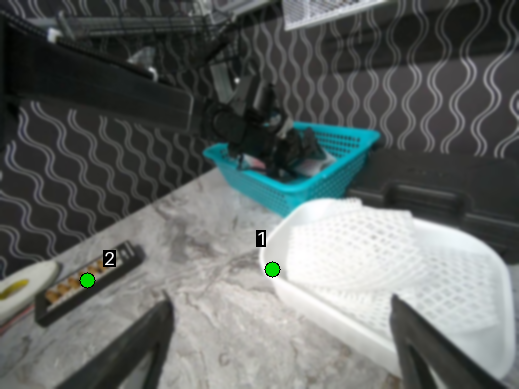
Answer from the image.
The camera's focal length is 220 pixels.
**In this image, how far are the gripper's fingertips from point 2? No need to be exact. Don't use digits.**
forty-three centimetres

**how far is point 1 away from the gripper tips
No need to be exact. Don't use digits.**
eighteen centimetres

